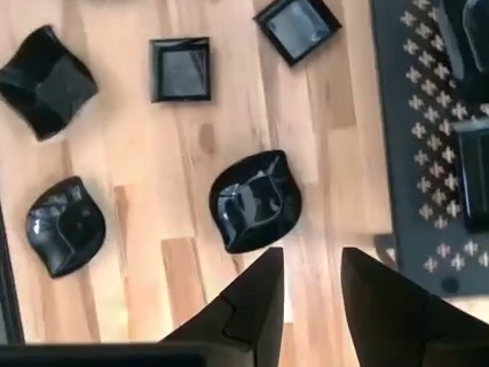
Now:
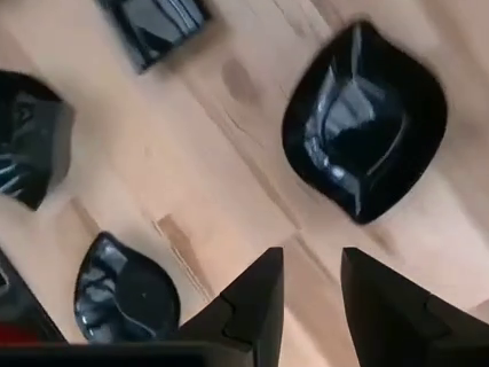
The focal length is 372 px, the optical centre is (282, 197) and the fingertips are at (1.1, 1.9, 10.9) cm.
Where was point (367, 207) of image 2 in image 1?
[234, 245]
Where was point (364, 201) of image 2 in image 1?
[235, 242]
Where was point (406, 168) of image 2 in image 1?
[264, 236]
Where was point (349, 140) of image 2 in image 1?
[244, 208]
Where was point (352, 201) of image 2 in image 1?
[228, 239]
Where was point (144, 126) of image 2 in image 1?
[137, 128]
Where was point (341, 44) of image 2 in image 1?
[269, 156]
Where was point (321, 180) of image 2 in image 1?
[217, 219]
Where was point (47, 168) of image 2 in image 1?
[61, 113]
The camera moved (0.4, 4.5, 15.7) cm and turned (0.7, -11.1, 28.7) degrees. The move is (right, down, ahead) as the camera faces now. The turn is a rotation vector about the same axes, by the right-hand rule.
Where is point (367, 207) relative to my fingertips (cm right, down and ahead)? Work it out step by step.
Same point in image 1: (234, 245)
Lens distortion: small
With the camera's turn undone = (234, 245) rotated by (-0.7, 11.1, -28.7) degrees = (334, 249)
Parallax in y = 249 - 207 = 42 px
Pixels from centre = 249 - 197 = 52 px
Depth = (focal length × move down - pixels from centre × move ahead) / parallax = (372 × 4.5 - 52 × 15.7) / 42 = (1674 - 816.4) / 42 = 857.6 / 42 = 20.4 cm
Right of the camera = (x - centre x) × depth / focal length = (367 - 282) × 20.4 / 372 = 4.7 cm
Down from the camera = (y - centre y) × depth / focal length = (207 - 197) × 20.4 / 372 = 0.5 cm
Offset = (right, down, depth) - fingertips = (4.7, 0.5, 20.4) - (1.1, 1.9, 10.9) = (3.6, -1.4, 9.5) cm
If I closed now, would that point be between the fingertips? no
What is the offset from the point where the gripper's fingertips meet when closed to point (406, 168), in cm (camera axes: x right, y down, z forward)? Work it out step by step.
Same point in image 1: (264, 236)
Lens distortion: small
With the camera's turn undone = (264, 236) rotated by (-0.7, 11.1, -28.7) degrees = (356, 227)
Parallax in y = 227 - 168 = 59 px
Pixels from centre = 227 - 197 = 30 px
Depth = (focal length × move down - pixels from centre × move ahead) / parallax = (372 × 4.5 - 30 × 15.7) / 59 = (1674 - 471) / 59 = 1203 / 59 = 20.4 cm
Right of the camera = (x - centre x) × depth / focal length = (406 - 282) × 20.4 / 372 = 6.8 cm
Down from the camera = (y - centre y) × depth / focal length = (168 - 197) × 20.4 / 372 = -1.6 cm
Offset = (right, down, depth) - fingertips = (6.8, -1.6, 20.4) - (1.1, 1.9, 10.9) = (5.7, -3.5, 9.5) cm
If I closed now, would that point be between the fingertips? no
